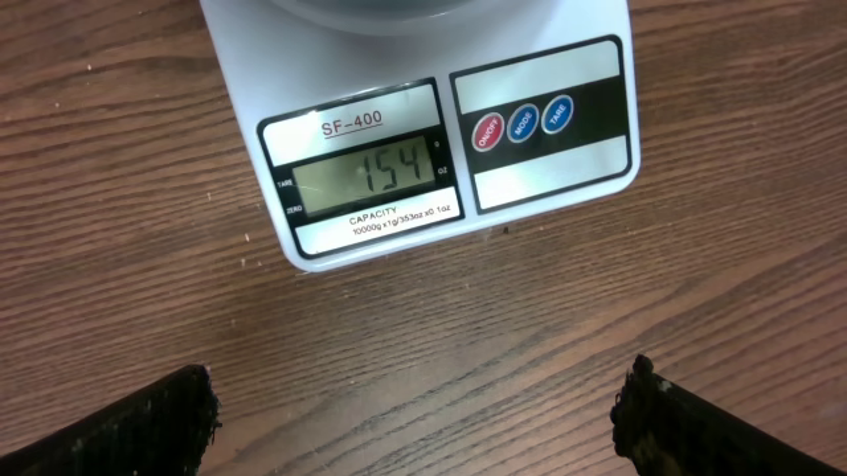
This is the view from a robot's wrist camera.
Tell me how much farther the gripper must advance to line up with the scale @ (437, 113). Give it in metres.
0.096 metres along the approach axis.
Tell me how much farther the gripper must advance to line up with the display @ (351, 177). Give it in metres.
0.088 metres along the approach axis.
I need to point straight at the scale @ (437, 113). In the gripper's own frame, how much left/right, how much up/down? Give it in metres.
The alignment correction needed for the scale @ (437, 113) in the gripper's frame is 0.005 metres right and 0.044 metres up.
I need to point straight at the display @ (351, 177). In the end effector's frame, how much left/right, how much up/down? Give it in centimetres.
Move the gripper 2.8 centimetres left and 2.1 centimetres up.
